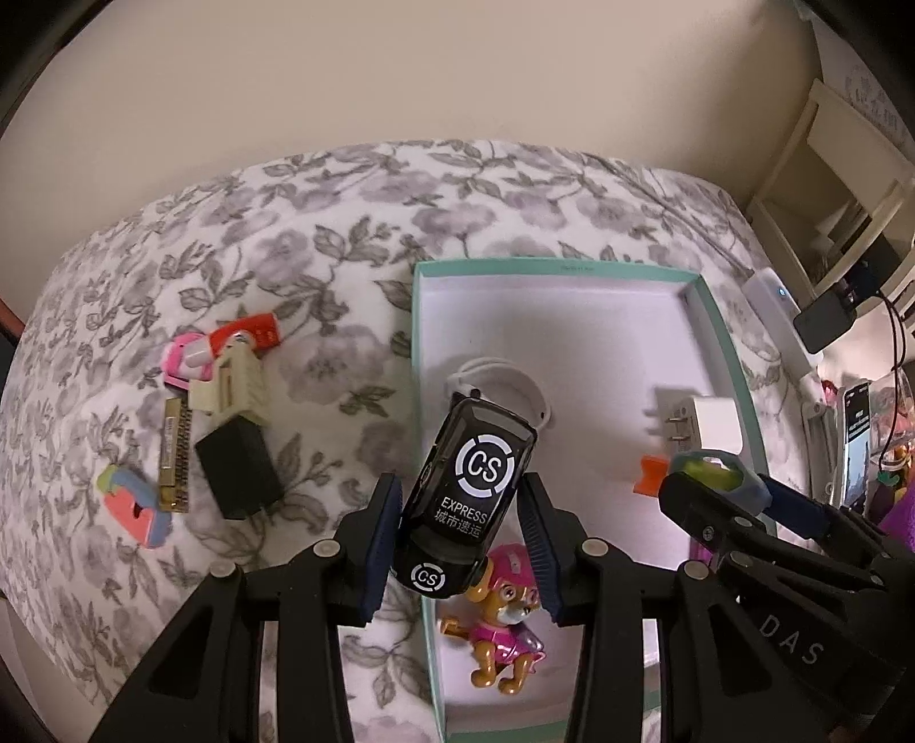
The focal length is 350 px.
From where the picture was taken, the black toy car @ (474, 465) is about 104 mm away.
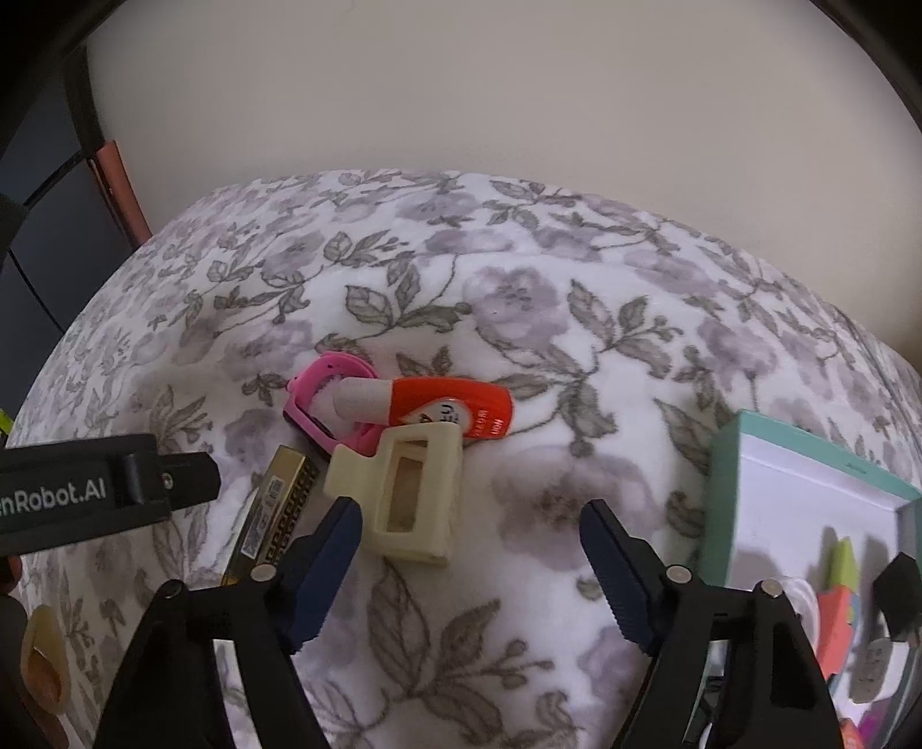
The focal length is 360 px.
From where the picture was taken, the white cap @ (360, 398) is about 142 mm away.
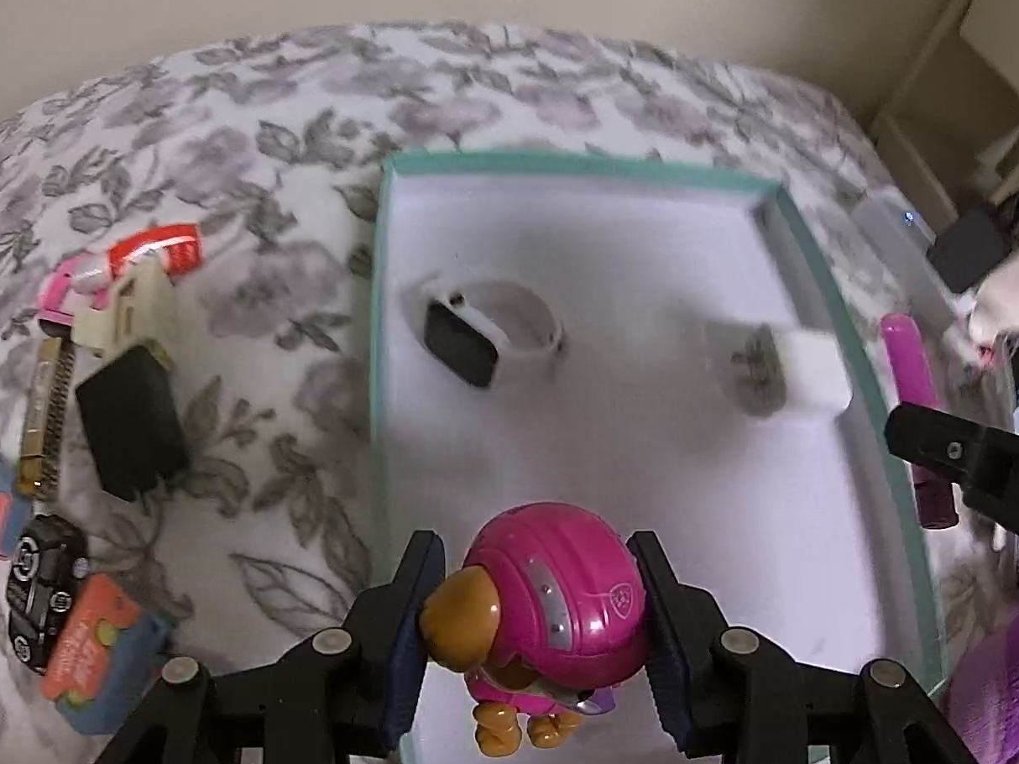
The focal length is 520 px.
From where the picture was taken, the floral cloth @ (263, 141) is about 266 mm away.
